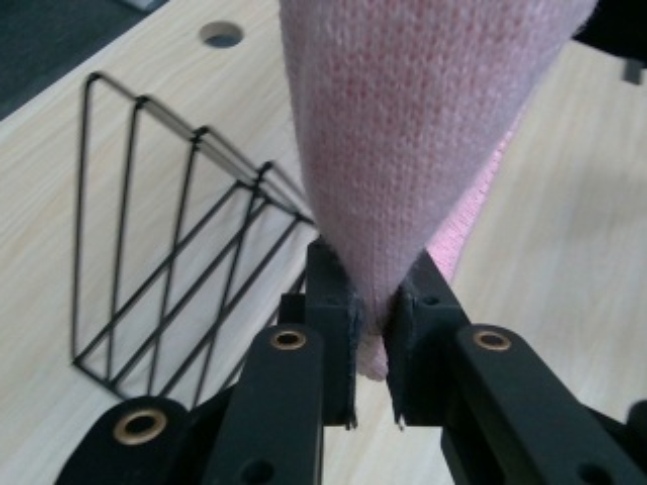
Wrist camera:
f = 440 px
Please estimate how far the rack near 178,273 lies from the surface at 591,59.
~53.8 cm
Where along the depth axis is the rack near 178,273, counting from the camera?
~34.1 cm
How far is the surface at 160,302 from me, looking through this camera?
~32.9 cm
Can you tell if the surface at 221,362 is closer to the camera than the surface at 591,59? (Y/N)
Y
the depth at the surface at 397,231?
~7.9 cm
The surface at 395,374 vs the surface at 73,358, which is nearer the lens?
the surface at 395,374
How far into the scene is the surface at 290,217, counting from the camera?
~37.6 cm
